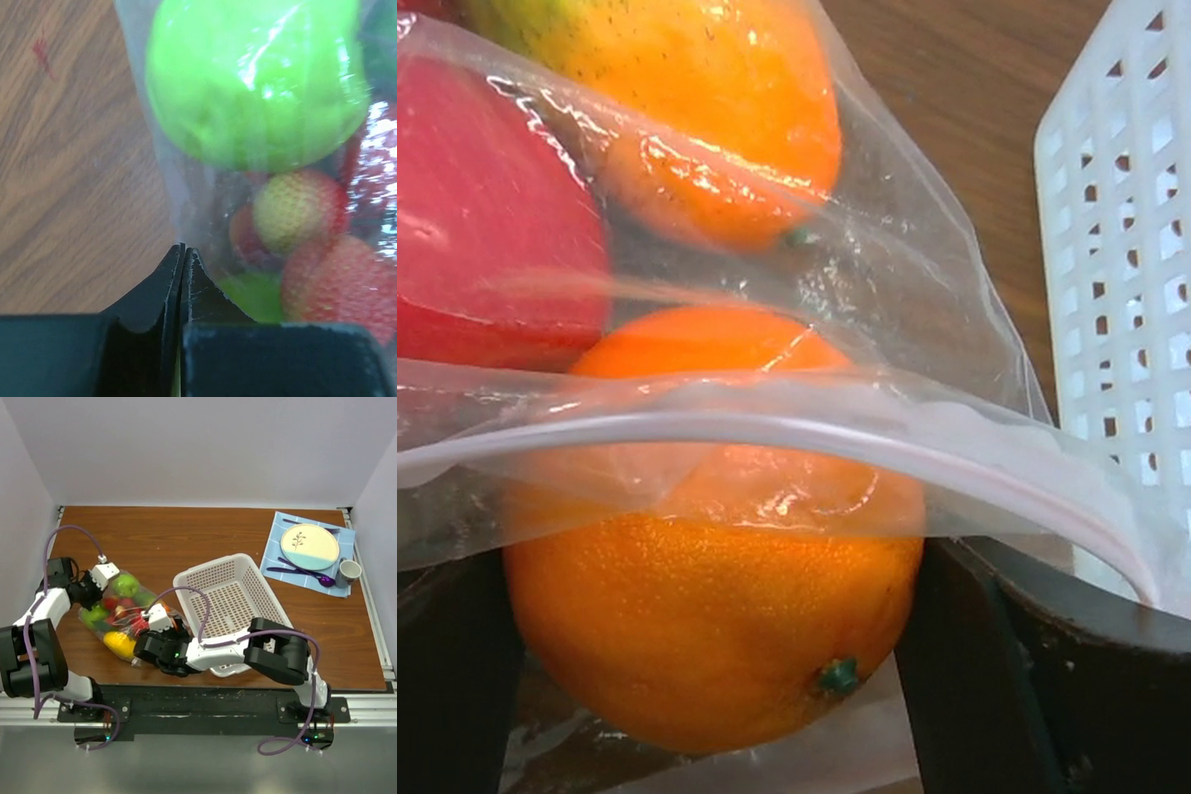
<question>Euclidean distance, fingertips → the orange located at 703,651, in cm? Roughly is fine.</question>
<answer>6cm</answer>
